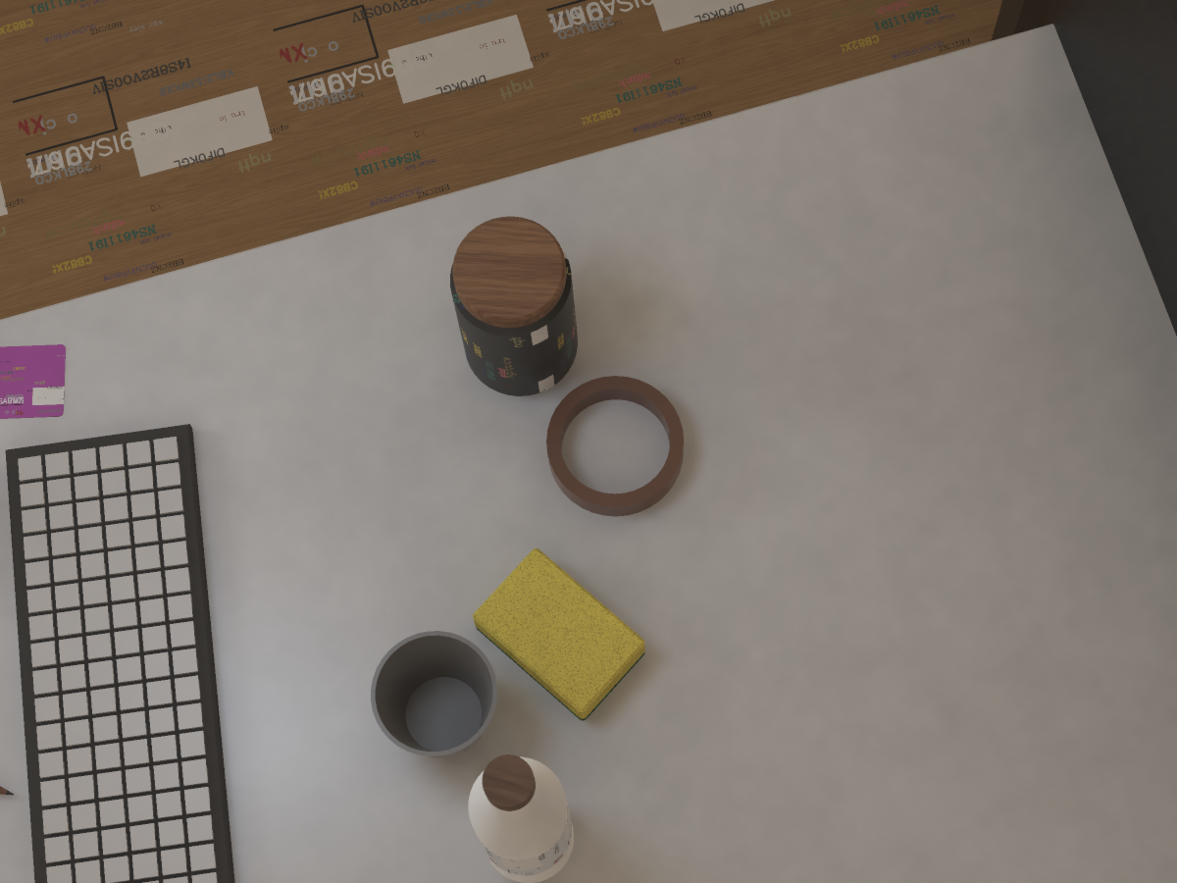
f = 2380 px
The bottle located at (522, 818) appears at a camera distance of 1.41 meters.
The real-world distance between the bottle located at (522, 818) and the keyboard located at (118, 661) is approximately 0.35 meters.
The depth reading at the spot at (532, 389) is 1.66 meters.
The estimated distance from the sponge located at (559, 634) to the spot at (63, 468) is 0.37 meters.
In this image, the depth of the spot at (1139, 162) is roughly 1.65 meters.
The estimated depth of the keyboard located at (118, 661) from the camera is 1.61 meters.
